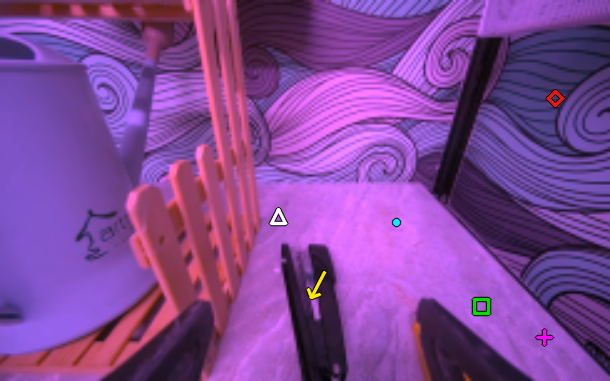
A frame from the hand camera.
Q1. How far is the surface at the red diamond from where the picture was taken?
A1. 30.1 cm

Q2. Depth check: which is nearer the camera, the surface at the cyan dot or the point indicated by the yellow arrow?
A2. the point indicated by the yellow arrow

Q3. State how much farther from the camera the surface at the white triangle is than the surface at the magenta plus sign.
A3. 16.7 cm

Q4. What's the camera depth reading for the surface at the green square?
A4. 24.6 cm

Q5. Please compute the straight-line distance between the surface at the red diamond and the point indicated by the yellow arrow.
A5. 41.8 cm

